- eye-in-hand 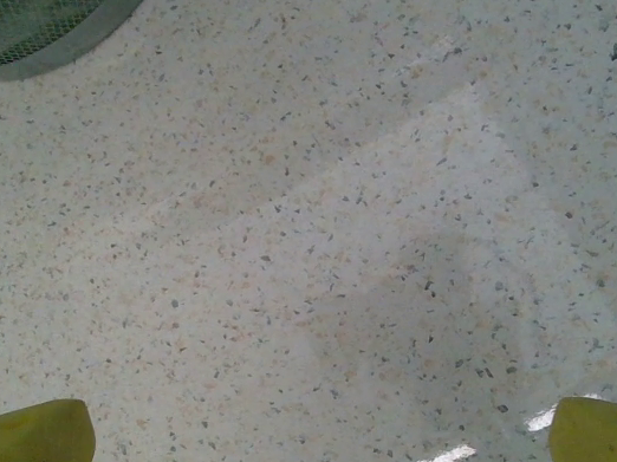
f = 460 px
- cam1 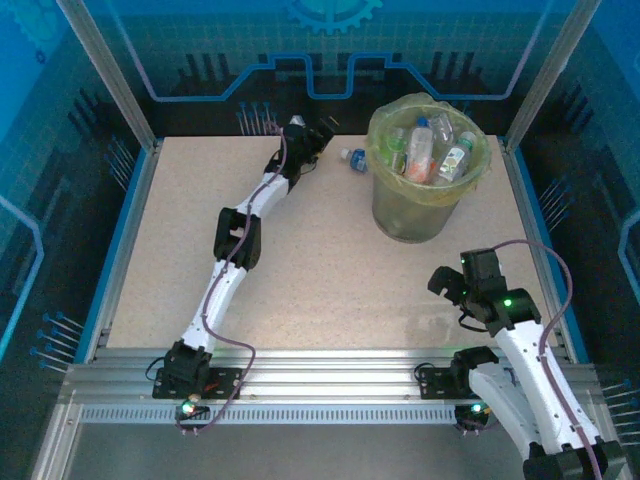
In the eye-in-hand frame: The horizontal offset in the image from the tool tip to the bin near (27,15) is 0.125 m to the left.
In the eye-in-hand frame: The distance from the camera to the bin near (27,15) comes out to 0.197 m.
